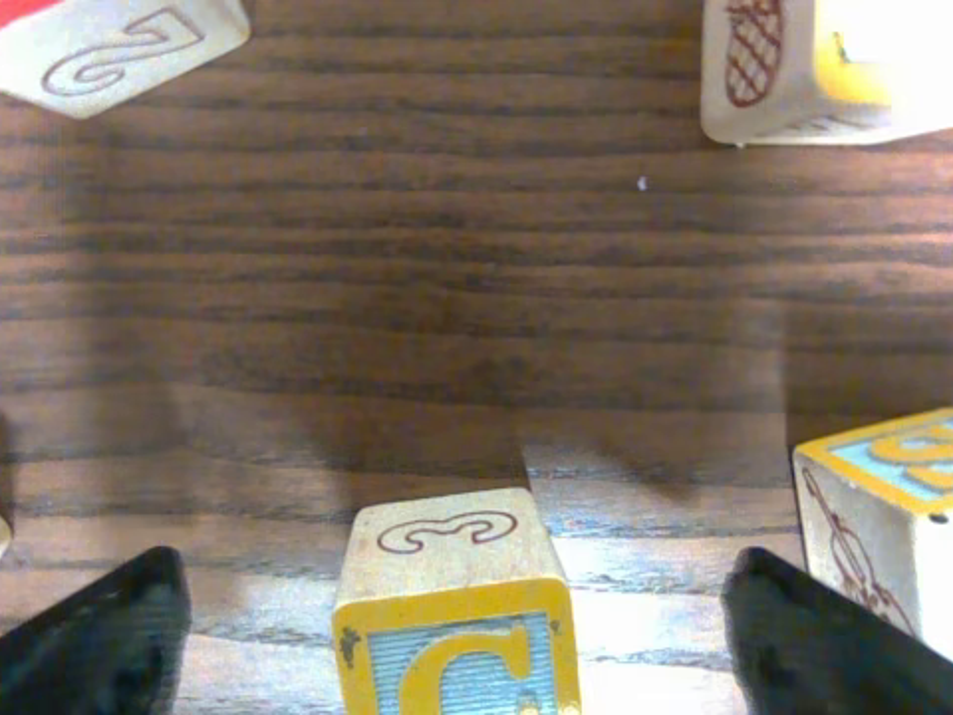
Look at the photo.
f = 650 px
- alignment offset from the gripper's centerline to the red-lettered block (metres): 0.045 left, then 0.071 up
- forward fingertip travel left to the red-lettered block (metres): 0.014
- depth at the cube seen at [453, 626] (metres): 0.078
